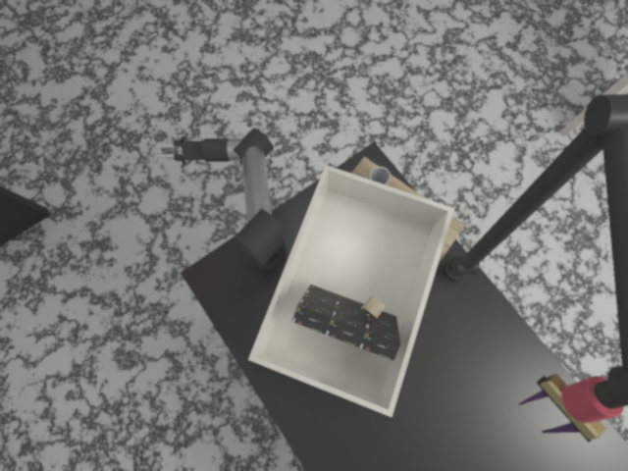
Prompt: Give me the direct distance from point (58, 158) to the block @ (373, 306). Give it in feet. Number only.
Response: 7.0

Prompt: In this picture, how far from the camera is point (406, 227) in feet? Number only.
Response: 4.3

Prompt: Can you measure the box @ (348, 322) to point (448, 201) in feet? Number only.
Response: 4.6

